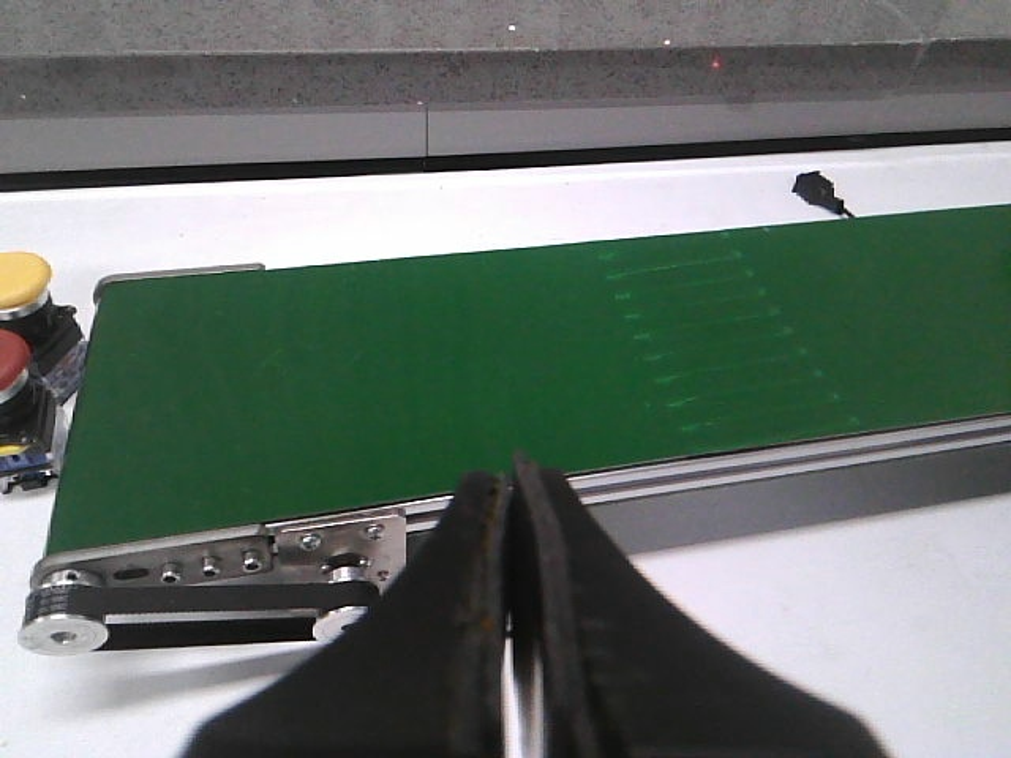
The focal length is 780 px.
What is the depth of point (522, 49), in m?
0.54
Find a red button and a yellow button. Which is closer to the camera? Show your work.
Red button: pixel (10, 378), depth ≈ 33.4 cm
Yellow button: pixel (24, 283), depth ≈ 37.2 cm
Compare the depths: 33.4 < 37.2
Answer: red button
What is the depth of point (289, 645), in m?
0.33
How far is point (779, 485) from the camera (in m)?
0.36
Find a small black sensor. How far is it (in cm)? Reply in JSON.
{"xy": [820, 188], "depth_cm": 60.1}
